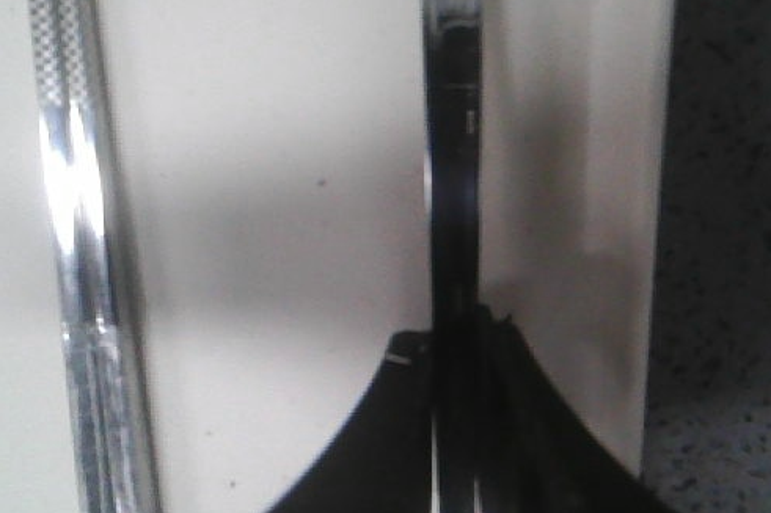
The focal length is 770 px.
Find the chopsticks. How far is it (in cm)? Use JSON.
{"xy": [74, 211], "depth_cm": 12.5}
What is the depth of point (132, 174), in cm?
12.4
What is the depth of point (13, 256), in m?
0.13
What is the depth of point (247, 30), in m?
0.12
